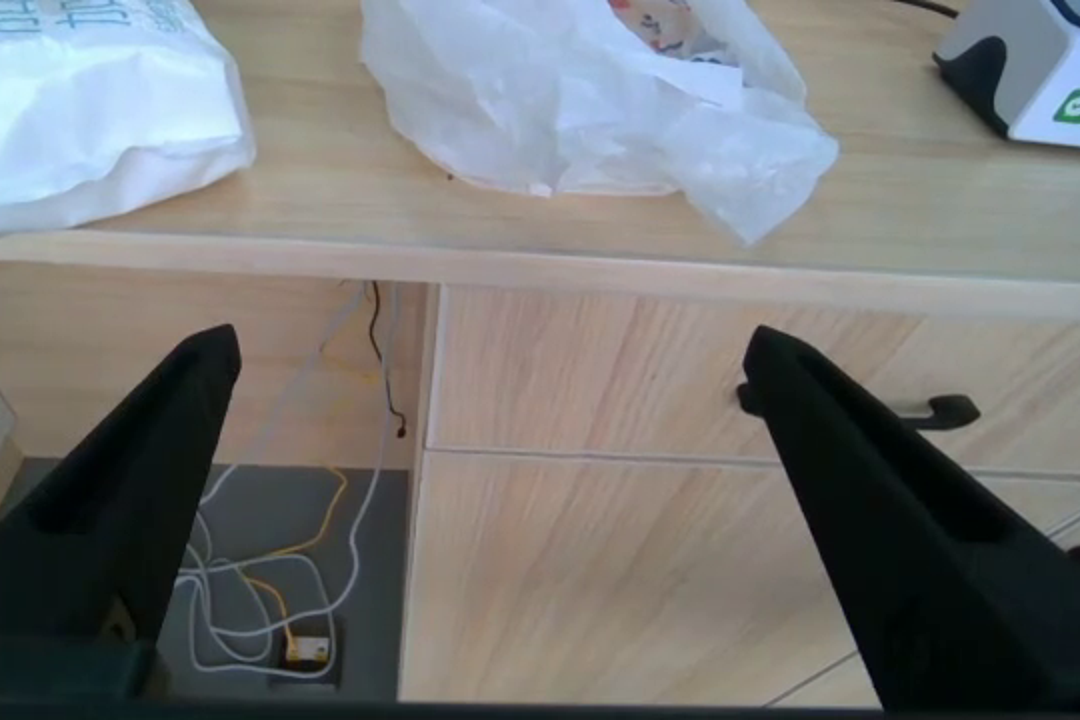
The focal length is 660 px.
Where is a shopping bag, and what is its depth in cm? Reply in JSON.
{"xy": [589, 101], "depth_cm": 22.9}
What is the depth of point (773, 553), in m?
0.47
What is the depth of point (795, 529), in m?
0.45
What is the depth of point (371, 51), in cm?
34.3
